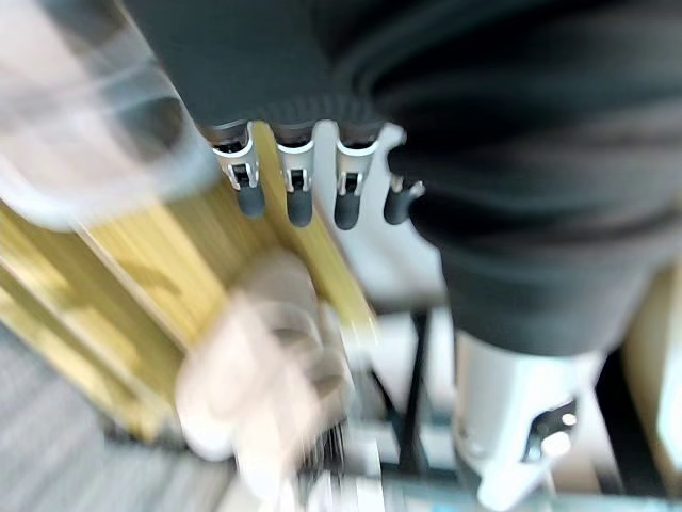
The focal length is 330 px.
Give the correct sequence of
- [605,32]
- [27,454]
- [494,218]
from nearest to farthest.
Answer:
[605,32] → [494,218] → [27,454]

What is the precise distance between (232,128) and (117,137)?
0.234 meters

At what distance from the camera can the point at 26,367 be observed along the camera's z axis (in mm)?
520

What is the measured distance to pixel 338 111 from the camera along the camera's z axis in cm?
7.5

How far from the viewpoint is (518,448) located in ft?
0.320

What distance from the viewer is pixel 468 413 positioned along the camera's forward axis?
90mm

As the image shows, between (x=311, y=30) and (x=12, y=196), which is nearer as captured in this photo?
(x=311, y=30)

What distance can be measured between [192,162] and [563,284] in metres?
0.326

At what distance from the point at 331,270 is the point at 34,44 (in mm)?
333

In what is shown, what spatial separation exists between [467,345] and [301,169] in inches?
4.83

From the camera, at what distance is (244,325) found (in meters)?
0.337

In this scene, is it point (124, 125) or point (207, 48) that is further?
point (124, 125)

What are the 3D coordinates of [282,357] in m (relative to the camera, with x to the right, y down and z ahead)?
(-0.075, 0.089, 0.369)

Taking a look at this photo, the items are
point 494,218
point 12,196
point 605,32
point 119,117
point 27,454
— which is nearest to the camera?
point 605,32

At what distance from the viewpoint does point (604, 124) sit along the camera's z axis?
4.2 cm

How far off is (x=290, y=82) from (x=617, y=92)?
0.183 ft

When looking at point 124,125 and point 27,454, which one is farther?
point 27,454

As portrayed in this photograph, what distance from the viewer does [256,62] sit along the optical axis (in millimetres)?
64

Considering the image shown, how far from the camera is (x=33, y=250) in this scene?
13.72 inches

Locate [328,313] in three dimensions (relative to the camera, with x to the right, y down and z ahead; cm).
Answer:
(-3.2, 5.3, 48.3)

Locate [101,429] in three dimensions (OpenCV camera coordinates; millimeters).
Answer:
(-442, 269, 590)

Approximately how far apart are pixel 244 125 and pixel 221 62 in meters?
0.052

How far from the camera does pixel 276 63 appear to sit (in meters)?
0.062
